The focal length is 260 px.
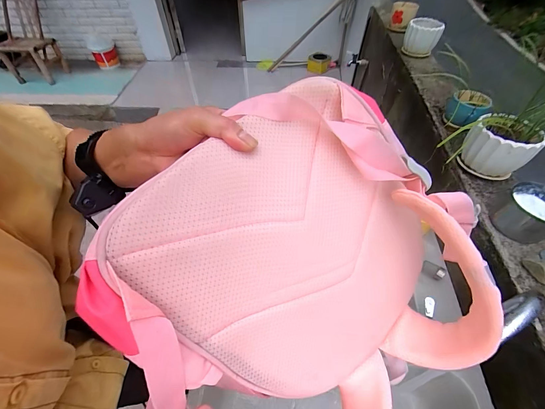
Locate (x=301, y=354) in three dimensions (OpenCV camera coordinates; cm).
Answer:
(3.1, 15.9, 26.8)

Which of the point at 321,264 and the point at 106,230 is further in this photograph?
the point at 321,264

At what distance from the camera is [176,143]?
235 mm

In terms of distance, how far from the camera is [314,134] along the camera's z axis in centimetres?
26.9

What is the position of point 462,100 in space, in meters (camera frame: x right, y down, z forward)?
(0.526, -0.285, 0.728)

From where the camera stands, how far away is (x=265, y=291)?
240 mm

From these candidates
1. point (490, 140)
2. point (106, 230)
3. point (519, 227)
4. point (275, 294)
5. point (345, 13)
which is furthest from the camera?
point (345, 13)

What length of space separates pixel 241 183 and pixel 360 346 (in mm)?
247

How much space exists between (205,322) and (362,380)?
22.5 cm

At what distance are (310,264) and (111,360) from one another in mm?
344

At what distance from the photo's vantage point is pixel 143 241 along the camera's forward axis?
0.190 m

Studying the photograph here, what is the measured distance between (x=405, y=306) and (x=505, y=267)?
0.319m

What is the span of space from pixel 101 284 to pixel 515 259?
67.6 cm

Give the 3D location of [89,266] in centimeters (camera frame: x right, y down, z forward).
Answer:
(-12.8, 4.3, 17.8)

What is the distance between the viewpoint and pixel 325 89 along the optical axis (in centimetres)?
26.2

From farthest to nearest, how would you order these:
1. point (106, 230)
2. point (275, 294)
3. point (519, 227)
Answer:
point (519, 227), point (275, 294), point (106, 230)

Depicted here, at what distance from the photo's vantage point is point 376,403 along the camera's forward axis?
29.2cm

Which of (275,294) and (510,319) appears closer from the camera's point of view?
(275,294)

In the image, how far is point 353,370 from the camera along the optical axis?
308 millimetres

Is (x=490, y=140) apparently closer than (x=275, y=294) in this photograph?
No

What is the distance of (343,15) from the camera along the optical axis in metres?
2.061

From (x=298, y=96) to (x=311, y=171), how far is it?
0.233ft

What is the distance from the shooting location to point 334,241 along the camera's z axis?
0.861 feet
